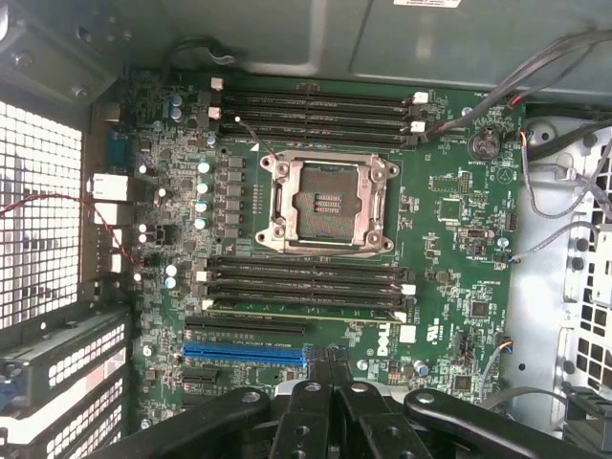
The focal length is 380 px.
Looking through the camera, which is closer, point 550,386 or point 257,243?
point 257,243

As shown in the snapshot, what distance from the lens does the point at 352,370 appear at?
0.953ft

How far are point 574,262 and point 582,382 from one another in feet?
0.31

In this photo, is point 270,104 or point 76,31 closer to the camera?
point 76,31

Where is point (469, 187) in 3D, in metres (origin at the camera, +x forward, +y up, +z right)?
(0.283, 0.035, 0.124)

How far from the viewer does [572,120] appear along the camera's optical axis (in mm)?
300

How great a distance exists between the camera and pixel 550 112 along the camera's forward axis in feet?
0.96

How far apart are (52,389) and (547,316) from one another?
13.76 inches

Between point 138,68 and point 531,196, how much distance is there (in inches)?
11.94

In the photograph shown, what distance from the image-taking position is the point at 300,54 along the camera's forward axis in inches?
10.00

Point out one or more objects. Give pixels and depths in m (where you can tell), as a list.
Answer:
- CPU socket (325, 205): 0.281 m
- ram (301, 310)

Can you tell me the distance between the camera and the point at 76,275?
0.25m

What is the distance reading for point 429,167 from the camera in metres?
0.28

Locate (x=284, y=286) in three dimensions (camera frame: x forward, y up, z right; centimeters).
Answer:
(28.4, -3.9, -1.5)

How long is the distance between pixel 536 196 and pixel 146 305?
319 millimetres

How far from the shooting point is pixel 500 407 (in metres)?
0.30

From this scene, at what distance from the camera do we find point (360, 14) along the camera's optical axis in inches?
7.64

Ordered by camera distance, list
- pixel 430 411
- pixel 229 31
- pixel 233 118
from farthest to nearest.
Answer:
pixel 233 118 > pixel 229 31 > pixel 430 411
